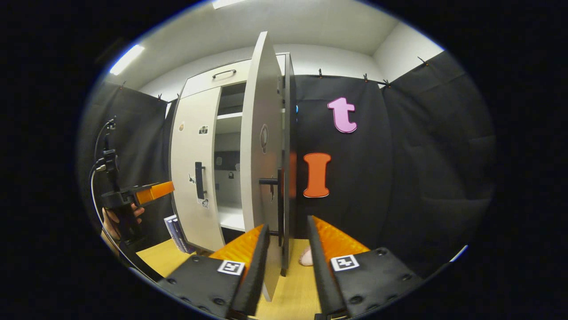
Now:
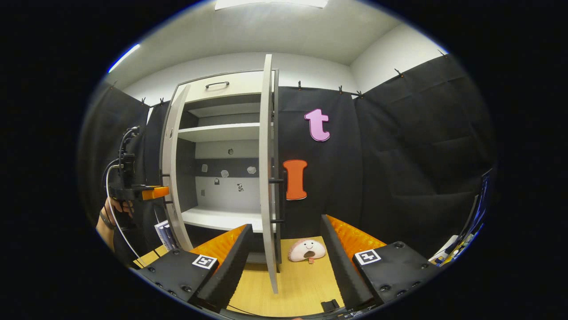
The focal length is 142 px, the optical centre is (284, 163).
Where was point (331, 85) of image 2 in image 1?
[355, 73]
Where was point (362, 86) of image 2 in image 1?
[388, 75]
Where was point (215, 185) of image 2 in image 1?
[230, 179]
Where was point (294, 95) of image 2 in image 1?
[315, 83]
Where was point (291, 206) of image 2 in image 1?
[311, 204]
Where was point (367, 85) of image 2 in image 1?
[393, 74]
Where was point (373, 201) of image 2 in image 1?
[401, 203]
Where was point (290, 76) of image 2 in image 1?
[312, 65]
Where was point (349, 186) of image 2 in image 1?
[376, 185]
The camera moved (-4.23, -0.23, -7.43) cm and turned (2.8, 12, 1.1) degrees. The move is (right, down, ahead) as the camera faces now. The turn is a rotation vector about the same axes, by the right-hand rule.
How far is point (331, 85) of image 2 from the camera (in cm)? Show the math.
Match in image 1: (355, 73)
Lens distortion: too large to triangulate
Depth ≈ 114.3 cm
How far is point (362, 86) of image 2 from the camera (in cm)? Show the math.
Match in image 1: (388, 75)
Lens distortion: too large to triangulate
Depth ≈ 109.3 cm
